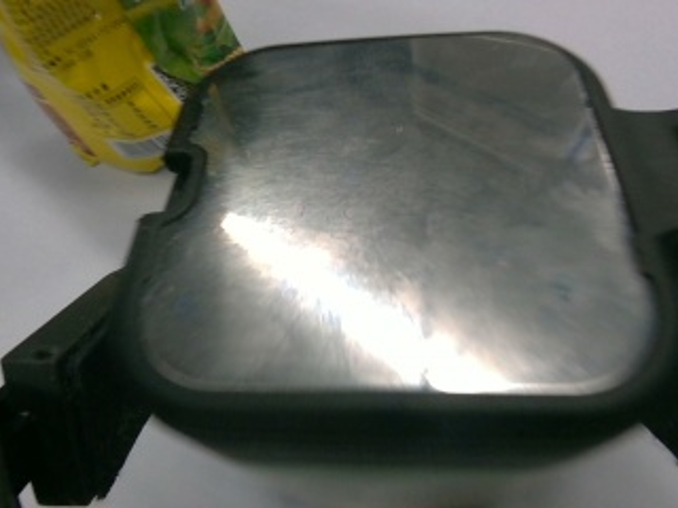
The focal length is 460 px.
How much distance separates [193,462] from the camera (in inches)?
5.11

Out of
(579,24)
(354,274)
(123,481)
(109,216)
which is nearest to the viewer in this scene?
(354,274)

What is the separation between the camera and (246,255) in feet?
0.206

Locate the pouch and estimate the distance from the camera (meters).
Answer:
(109, 73), 0.151 meters

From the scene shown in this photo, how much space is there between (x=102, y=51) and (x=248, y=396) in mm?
141

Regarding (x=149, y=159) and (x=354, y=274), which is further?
(x=149, y=159)

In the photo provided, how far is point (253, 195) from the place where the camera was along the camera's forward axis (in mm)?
68

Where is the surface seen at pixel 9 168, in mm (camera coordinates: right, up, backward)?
(-155, 40, -217)

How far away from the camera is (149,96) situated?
6.31 inches

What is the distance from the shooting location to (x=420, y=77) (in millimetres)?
76

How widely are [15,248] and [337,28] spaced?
0.185m

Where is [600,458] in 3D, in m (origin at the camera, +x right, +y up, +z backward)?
(0.067, -0.052, -0.116)

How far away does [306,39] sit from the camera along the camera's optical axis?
0.243 metres

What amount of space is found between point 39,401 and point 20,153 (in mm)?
203

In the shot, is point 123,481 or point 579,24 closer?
point 123,481

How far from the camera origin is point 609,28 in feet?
0.689

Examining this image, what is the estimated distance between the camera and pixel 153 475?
5.09 inches

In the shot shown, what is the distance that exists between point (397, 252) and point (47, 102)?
0.577 ft
